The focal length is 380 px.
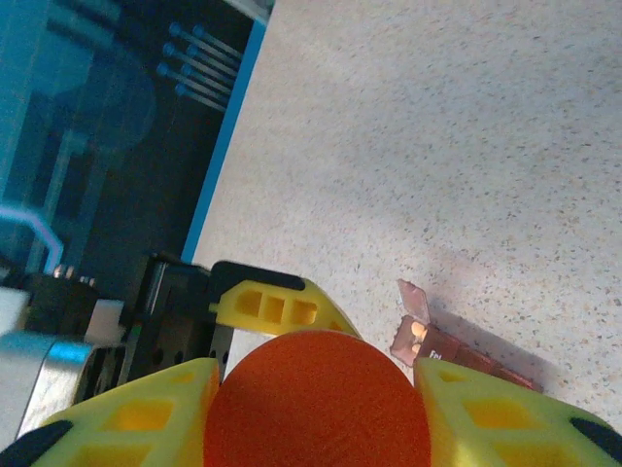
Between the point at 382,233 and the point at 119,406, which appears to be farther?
the point at 382,233

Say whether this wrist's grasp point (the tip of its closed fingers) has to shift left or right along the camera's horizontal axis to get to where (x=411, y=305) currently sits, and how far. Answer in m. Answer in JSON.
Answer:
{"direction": "right", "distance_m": 0.080}

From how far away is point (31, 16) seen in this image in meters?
0.551

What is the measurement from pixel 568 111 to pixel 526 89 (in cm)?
4.2

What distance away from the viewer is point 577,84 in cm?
28.6

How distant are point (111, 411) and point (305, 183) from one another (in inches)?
17.80

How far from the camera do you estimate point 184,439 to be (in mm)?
63

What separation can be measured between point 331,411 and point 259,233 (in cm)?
49.4

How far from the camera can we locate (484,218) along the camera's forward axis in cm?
31.9

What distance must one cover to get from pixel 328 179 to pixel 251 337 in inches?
9.31

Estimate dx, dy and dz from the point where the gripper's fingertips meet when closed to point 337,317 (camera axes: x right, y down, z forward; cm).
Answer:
(0.9, -0.1, 6.6)

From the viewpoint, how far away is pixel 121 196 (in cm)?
68.3

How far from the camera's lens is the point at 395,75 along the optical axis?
429mm

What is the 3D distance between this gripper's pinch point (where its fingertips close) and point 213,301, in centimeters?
7.5

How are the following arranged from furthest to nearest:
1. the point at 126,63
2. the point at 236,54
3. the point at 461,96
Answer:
the point at 236,54, the point at 126,63, the point at 461,96

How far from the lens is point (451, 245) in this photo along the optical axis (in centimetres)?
33.6

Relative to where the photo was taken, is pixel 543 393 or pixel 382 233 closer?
pixel 543 393

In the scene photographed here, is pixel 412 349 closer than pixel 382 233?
Yes

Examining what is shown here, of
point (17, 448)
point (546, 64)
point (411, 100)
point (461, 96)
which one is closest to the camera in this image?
point (17, 448)

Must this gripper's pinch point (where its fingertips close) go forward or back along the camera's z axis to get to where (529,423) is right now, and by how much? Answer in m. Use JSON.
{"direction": "back", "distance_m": 0.025}

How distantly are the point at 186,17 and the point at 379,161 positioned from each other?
0.502m

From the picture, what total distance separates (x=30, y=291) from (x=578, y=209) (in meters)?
0.317

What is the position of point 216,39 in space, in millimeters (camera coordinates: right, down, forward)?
(-183, -377, 719)

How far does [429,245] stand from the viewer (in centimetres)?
35.2

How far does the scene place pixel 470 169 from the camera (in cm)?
33.7

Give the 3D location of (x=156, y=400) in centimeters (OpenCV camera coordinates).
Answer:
(-2.9, 3.0, 7.0)

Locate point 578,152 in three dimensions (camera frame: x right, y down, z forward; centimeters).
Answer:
(19.6, -6.3, 27.7)
